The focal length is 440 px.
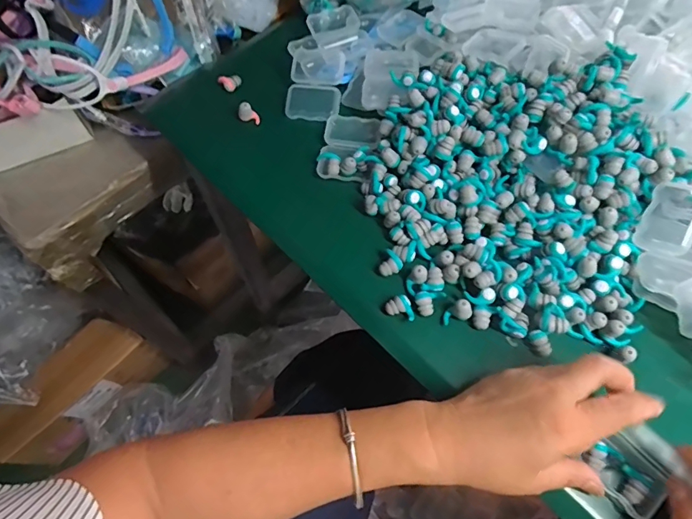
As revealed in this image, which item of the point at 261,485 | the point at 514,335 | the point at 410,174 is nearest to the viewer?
the point at 261,485

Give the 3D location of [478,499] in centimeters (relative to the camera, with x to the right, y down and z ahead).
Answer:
(18.3, 33.3, 62.3)

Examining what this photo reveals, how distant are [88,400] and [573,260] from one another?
936 millimetres

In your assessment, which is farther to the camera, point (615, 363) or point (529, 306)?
point (529, 306)

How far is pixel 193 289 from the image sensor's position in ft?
3.25

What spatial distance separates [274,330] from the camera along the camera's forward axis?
40.88 inches

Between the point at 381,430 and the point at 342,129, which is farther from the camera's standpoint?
the point at 342,129

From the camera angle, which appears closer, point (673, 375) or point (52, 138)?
point (673, 375)

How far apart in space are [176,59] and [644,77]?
48.1 centimetres

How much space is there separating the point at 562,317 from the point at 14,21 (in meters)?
0.63

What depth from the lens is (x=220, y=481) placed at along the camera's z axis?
26.4 centimetres

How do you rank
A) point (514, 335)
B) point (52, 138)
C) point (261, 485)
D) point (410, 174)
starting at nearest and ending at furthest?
point (261, 485)
point (514, 335)
point (410, 174)
point (52, 138)

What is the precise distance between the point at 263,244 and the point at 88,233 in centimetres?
37.9

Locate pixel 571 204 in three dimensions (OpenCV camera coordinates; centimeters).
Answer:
(18.5, -4.5, 37.1)

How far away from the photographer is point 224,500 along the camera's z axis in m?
0.26

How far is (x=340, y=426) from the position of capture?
0.28m

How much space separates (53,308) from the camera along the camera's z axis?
31.11 inches

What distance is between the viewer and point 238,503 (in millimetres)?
267

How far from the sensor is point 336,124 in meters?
0.45

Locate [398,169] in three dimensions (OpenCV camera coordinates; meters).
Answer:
(0.046, -0.080, 0.397)

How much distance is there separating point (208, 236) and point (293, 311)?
0.962 ft

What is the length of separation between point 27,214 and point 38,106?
0.528ft

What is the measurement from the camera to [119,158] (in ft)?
1.85
